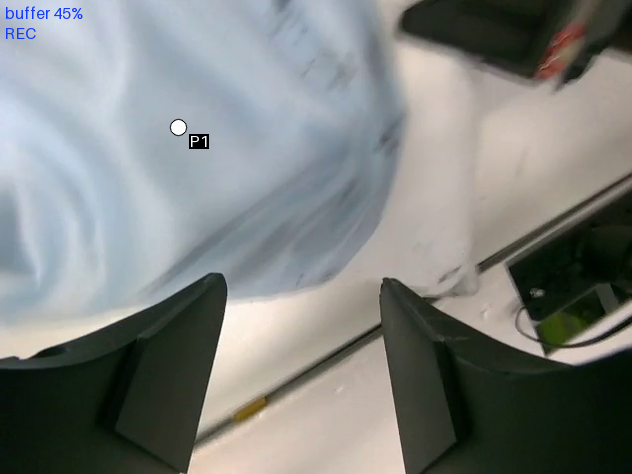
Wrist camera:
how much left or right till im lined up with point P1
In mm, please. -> The lateral move that lines the hand up with point P1 is 58 mm left.
